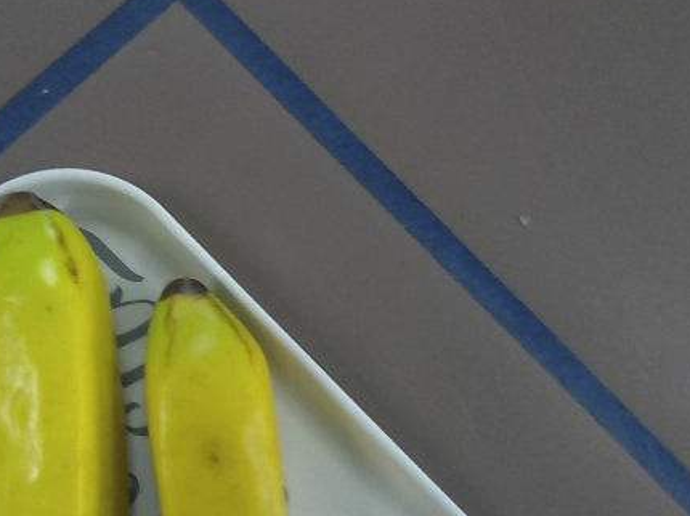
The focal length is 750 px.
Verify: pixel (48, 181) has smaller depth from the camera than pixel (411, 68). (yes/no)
Yes

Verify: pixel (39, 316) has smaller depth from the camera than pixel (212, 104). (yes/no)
Yes

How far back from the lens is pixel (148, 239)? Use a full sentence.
The range from the camera to pixel (148, 239) is 20.4 cm.

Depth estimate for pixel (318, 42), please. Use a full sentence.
The camera sees pixel (318, 42) at a depth of 22.5 cm.

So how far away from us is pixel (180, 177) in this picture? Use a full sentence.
Pixel (180, 177) lies at roughly 21.3 cm from the camera.

